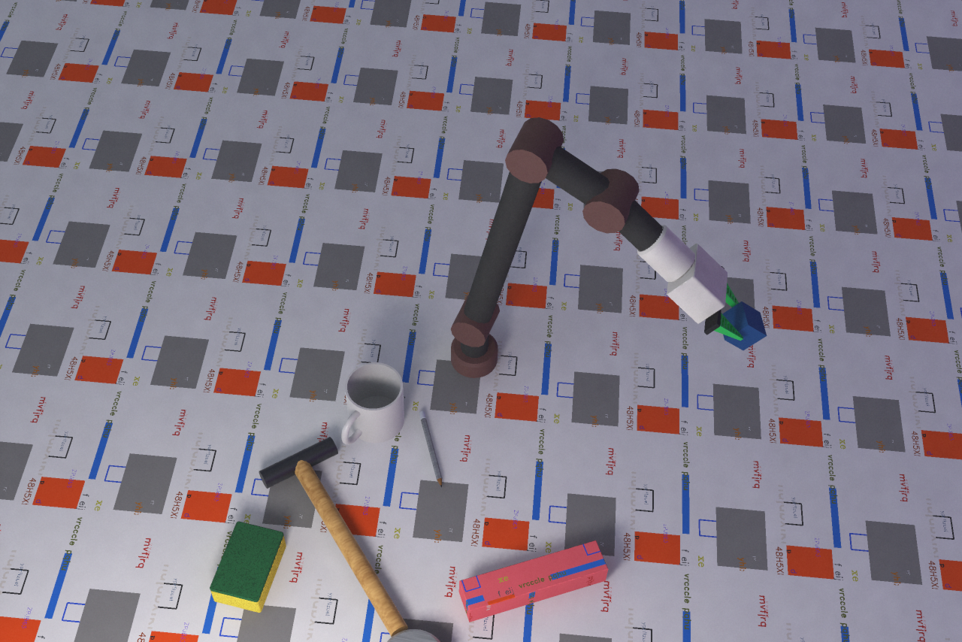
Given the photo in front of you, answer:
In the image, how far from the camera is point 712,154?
7.101ft

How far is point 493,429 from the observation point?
1.825 metres

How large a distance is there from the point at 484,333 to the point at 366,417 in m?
0.204

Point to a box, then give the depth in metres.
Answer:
(532, 580), 1.646 metres

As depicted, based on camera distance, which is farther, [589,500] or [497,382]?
[497,382]

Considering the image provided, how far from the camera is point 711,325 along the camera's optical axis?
60.57 inches

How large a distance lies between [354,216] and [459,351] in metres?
0.342

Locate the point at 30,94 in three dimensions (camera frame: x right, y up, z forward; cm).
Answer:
(-78.9, 39.7, 221.2)

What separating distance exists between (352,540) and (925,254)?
1038 millimetres

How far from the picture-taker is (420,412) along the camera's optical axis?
1.831m

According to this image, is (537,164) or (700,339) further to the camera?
(700,339)

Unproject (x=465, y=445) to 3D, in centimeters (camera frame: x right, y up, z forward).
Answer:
(-2.2, -17.8, 180.9)

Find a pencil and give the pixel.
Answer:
(431,447)

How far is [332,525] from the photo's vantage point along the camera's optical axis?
1701 millimetres

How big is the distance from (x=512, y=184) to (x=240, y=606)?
65.2cm

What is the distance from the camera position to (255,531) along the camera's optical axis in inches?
65.99

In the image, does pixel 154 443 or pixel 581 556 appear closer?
pixel 581 556

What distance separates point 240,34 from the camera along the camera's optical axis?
2.318 m

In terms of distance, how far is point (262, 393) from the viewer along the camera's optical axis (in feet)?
6.079
